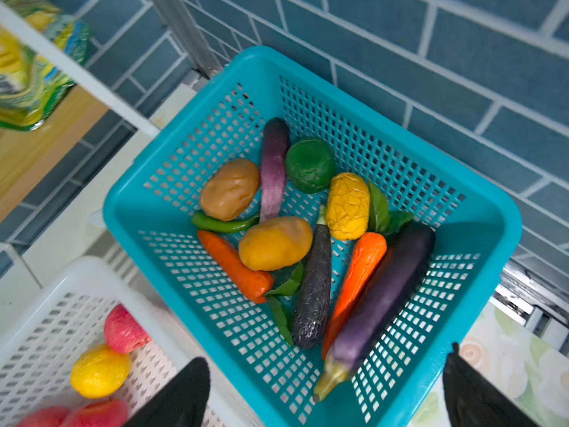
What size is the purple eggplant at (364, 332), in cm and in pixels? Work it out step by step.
True size ≈ 19.5 cm
Opposite edges: (329, 393), (428, 225)
Apparent size = √((428 - 329)² + (393 - 225)²) = 195 px
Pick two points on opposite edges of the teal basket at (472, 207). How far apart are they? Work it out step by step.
True size ≈ 26.6 cm
Opposite edges: (220, 367), (383, 116)
Apparent size = √((383 - 220)² + (367 - 116)²) = 299 px
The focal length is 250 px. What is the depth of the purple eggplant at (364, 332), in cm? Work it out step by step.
Distance from the camera = focal length × true size / apparent size = 250 × 19.5 / 195 = 25.0 cm
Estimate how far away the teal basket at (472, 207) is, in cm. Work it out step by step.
Distance from the camera = focal length × true size / apparent size = 250 × 26.6 / 299 = 22.2 cm
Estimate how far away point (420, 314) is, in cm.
24.7
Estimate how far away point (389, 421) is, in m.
0.185
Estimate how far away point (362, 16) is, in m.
0.198
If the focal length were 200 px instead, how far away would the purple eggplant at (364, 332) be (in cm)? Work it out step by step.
Distance from the camera = focal length × true size / apparent size = 200 × 19.5 / 195 = 20.0 cm
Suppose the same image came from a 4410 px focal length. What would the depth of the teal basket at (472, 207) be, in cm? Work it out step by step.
Distance from the camera = focal length × true size / apparent size = 4410 × 26.6 / 299 = 392.3 cm
